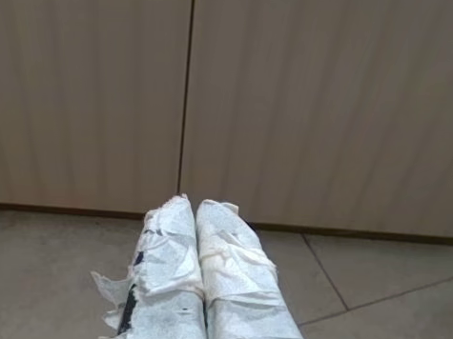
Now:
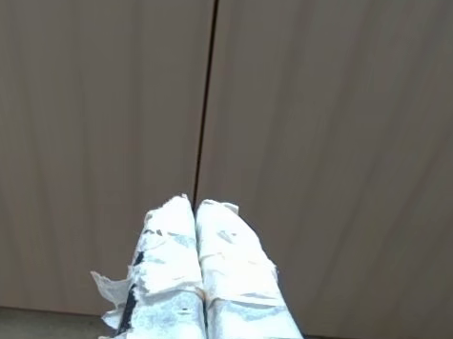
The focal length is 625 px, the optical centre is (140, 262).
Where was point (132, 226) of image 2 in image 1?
[133, 112]
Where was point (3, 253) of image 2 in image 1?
[21, 145]
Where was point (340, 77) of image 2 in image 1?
out of view
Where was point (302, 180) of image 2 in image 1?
[276, 58]
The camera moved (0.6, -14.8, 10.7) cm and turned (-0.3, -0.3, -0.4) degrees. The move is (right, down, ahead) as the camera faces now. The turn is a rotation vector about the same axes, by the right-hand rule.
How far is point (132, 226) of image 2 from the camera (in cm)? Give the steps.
In image 1: (133, 112)
Lens distortion: small
With the camera's turn undone = (133, 112) rotated by (0.3, 0.3, 0.4) degrees = (137, 109)
Disparity in y = 109 - 226 = -117 px
Pixels from centre = 109 - 262 = -153 px
Depth = (focal length * move down - pixels from centre * move ahead) / disparity = (625 * (-14.8) - (-153) * 10.7) / (-117) = (-9250 - (-1637.1)) / (-117) = -7612.9 / (-117) = 65.1 cm
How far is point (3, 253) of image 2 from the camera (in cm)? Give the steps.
In image 1: (21, 145)
Lens distortion: small
With the camera's turn undone = (21, 145) rotated by (0.3, 0.3, 0.4) degrees = (25, 141)
Disparity in y = 141 - 253 = -112 px
Pixels from centre = 141 - 262 = -121 px
Depth = (focal length * move down - pixels from centre * move ahead) / disparity = (625 * (-14.8) - (-121) * 10.7) / (-112) = (-9250 - (-1294.7)) / (-112) = -7955.3 / (-112) = 71.0 cm
